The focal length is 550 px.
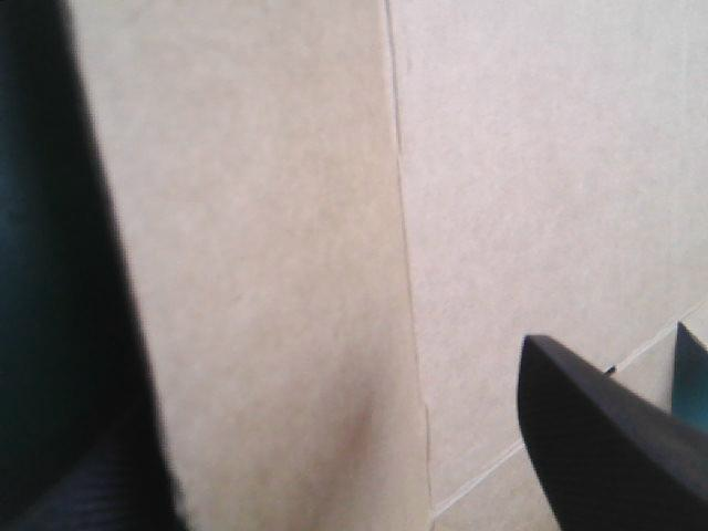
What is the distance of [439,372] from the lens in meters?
0.183

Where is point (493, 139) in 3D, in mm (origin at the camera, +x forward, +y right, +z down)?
(184, 48, -33)

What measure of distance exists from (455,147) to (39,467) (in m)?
0.137

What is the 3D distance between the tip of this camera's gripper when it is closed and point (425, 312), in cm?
5.9

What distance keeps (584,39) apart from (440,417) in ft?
0.488

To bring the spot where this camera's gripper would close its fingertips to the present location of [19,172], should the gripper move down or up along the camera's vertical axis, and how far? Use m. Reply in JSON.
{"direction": "up", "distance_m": 0.044}

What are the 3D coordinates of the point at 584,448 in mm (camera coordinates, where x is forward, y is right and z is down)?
(91, 39, 35)

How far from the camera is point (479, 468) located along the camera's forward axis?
20.4 cm

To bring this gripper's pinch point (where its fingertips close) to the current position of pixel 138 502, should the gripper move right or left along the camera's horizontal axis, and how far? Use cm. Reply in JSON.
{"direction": "left", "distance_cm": 3.7}

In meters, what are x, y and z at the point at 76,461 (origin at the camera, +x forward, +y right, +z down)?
(0.075, -0.037, 0.031)

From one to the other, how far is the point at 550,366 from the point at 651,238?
19.3 centimetres

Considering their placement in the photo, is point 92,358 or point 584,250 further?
point 584,250

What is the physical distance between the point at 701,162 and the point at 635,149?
0.071 m

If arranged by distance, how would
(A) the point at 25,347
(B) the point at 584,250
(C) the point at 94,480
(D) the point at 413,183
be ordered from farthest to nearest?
(B) the point at 584,250 → (D) the point at 413,183 → (A) the point at 25,347 → (C) the point at 94,480

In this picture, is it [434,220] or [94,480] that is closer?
[94,480]

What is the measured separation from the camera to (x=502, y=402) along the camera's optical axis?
207mm

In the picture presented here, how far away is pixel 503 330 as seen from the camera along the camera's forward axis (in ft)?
0.659

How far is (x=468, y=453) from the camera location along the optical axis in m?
0.198

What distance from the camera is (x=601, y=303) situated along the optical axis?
241 millimetres

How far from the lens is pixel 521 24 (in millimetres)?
185

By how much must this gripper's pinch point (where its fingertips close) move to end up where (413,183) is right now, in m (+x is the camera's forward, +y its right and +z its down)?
(0.043, 0.017, -0.048)

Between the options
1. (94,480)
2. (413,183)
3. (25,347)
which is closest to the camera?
(94,480)

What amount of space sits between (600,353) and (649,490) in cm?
19.0

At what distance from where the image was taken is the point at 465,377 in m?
0.191

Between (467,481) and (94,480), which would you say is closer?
(94,480)

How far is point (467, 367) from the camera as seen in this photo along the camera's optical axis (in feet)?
0.628
